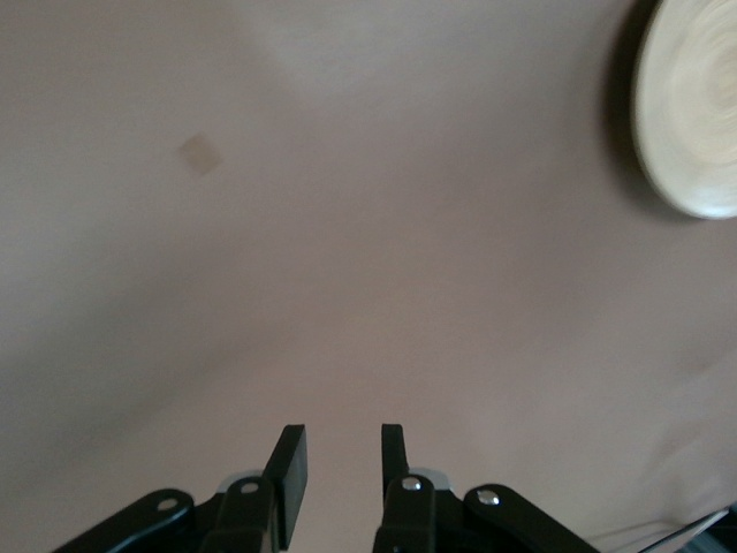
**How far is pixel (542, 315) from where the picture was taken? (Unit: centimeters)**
53.1

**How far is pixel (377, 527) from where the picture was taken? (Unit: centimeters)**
55.5

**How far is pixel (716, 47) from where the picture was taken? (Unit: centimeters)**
46.9

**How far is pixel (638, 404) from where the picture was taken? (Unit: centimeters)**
61.9

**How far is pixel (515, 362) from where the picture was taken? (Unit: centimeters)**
54.0

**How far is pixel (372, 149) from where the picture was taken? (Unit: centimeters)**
42.1

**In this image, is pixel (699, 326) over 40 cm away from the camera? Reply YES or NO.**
YES.

